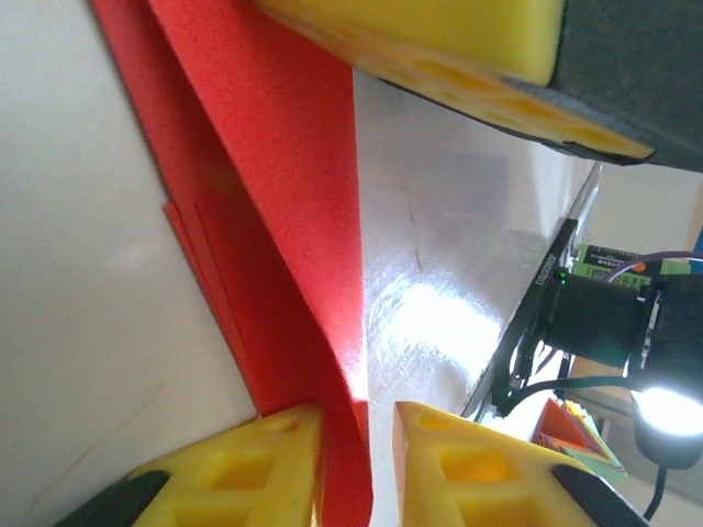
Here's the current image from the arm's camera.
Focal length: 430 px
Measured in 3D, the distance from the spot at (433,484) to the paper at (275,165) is 5.3 cm.
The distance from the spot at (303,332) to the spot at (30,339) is 4.3 cm.
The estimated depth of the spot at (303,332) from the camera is 8.2 cm.
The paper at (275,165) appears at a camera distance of 6.7 cm.
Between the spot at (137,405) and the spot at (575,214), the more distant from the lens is the spot at (575,214).
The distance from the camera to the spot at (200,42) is 5.3 cm.
